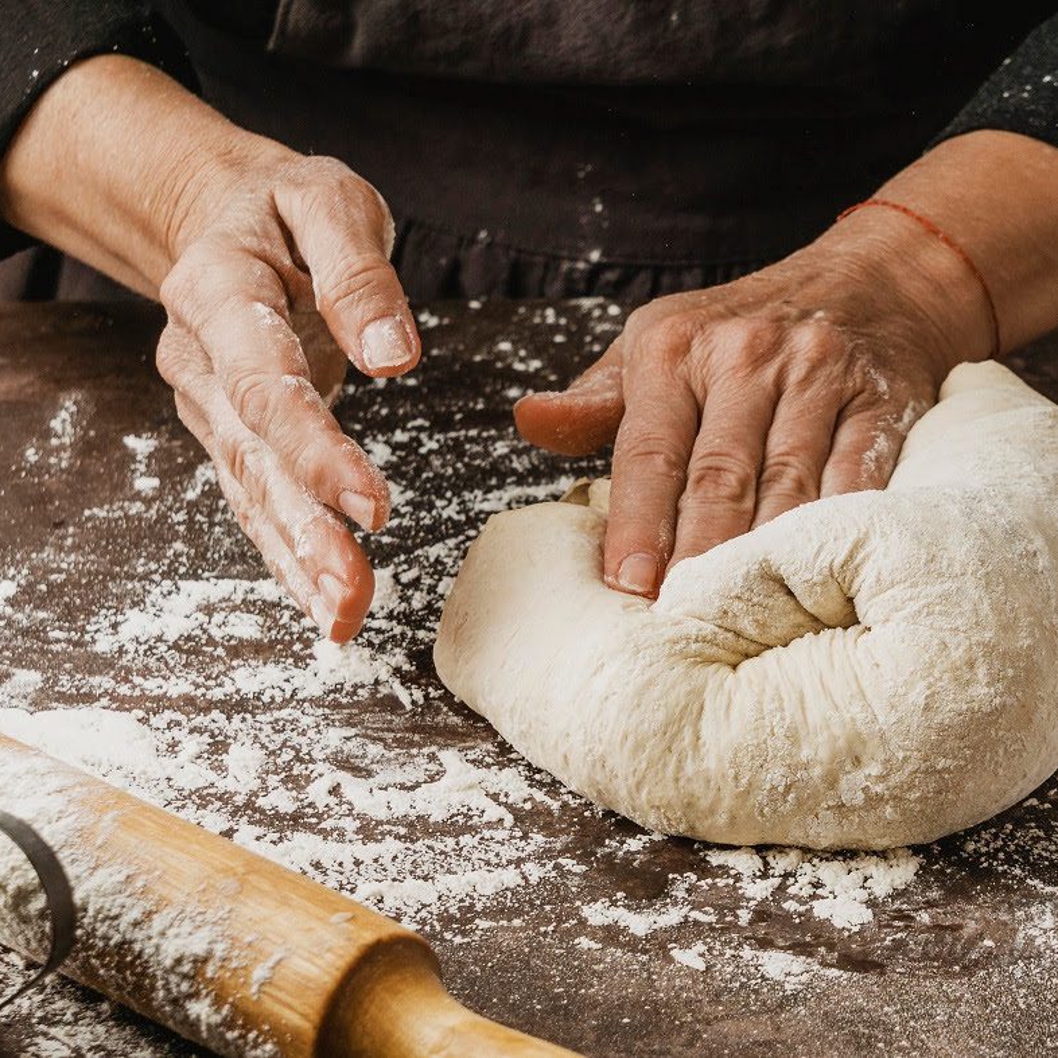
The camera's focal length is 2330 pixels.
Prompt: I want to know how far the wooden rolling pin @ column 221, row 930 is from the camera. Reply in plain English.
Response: I'd say 67 cm.

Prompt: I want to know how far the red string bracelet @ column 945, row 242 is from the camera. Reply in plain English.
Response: I'd say 98 cm.

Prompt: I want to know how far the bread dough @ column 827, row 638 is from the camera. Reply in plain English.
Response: I'd say 79 cm.

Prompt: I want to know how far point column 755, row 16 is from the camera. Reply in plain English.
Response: I'd say 104 cm.

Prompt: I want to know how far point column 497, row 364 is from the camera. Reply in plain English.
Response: I'd say 108 cm.

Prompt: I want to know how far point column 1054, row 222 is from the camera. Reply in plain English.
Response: I'd say 100 cm.

